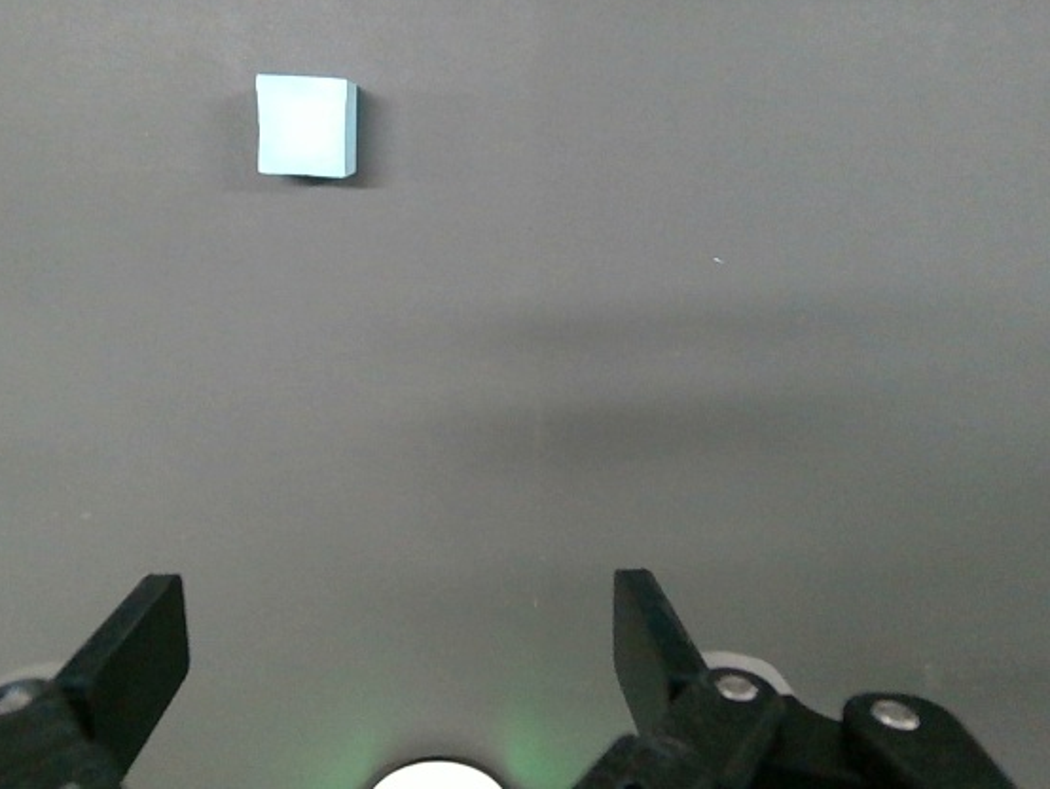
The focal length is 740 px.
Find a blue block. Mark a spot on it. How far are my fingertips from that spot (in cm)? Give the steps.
Where the fingertips would meet: at (403, 620), depth: about 16.4 cm
Blue block: at (306, 129), depth: about 47.7 cm
Ahead = object depth - fingertip depth = 47.7 - 16.4 = 31.3 cm
Right of the fingertips: about -8.3 cm
Down from the fingertips: about -20.0 cm
Distance = sqrt(ahead^2 + right^2 + down^2) = sqrt(31.3^2 + (-8.3)^2 + (-20.0)^2) = 38.1 cm
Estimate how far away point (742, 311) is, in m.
0.57
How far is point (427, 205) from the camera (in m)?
0.55
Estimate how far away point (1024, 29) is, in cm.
51.6
